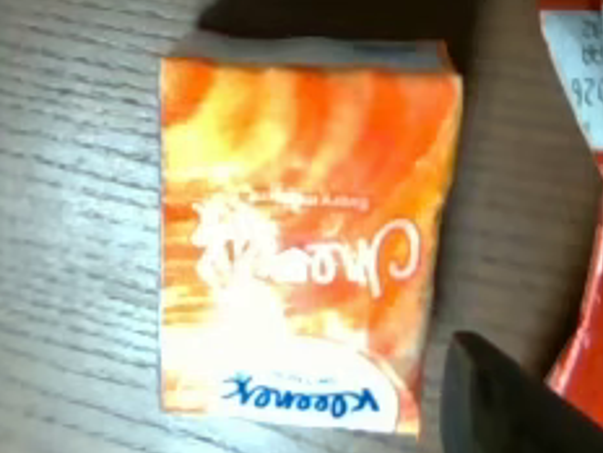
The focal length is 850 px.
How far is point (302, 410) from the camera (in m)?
0.154
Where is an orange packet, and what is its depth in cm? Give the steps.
Location: (310, 123)
Edge pixels: (162, 229), (434, 238)
Size in the image = sqrt((434 - 162)^2 + (238 - 229)^2) = 272 px
Actual size: about 4.7 cm
Distance = focal length * actual size / size in the image = 850 * 4.7 / 272 = 14.7 cm
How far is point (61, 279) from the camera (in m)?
0.196
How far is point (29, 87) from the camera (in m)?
0.183
